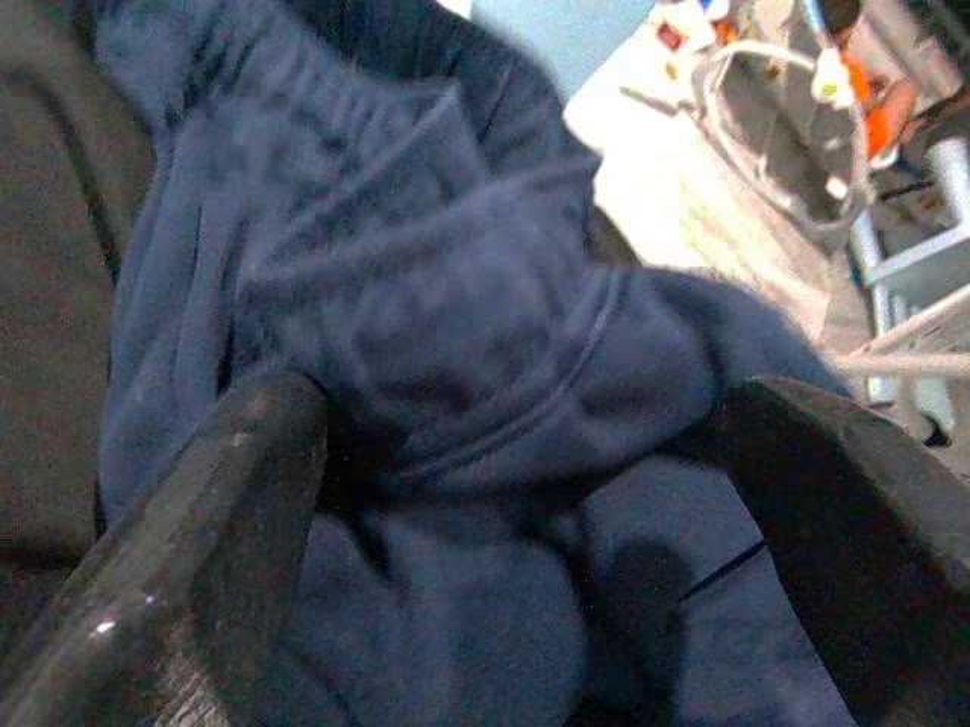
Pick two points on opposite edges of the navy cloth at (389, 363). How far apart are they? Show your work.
Actual size ~ 12.8 cm
Edge pixels: (112, 363), (820, 363)
Size in the image = 820 - 112 = 708 px
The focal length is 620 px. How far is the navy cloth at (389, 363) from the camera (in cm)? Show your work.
Distance = focal length * actual size / size in the image = 620 * 12.8 / 708 = 11.2 cm
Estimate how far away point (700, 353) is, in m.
0.117
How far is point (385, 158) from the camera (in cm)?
11.4
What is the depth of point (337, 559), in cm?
10.3
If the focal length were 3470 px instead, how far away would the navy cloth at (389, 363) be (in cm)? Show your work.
Distance = focal length * actual size / size in the image = 3470 * 12.8 / 708 = 62.7 cm
